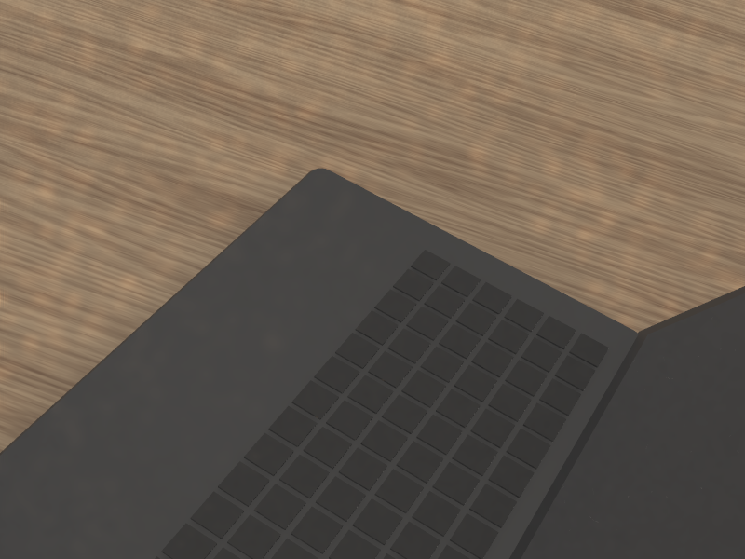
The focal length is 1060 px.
Prompt: Given point (396, 166) and point (591, 339), return the one farther from the camera.
Response: point (396, 166)

Prompt: How far is point (358, 222) located from point (665, 104)? No need to be exact.
Response: around 27 centimeters

Prompt: What's the 3D distance point (111, 225) to point (266, 432)? No need to be exact.
Response: around 16 centimeters

Prompt: How far is point (111, 225) from where the picture was taken? No need to be exact.
Response: around 57 centimeters

Prompt: distance from camera to point (266, 432)? No need to be exact.
Response: around 48 centimeters

Prompt: I'd like to know how much farther point (358, 222) is than point (285, 528) from where the camera is. No need to be exact.
Response: around 14 centimeters

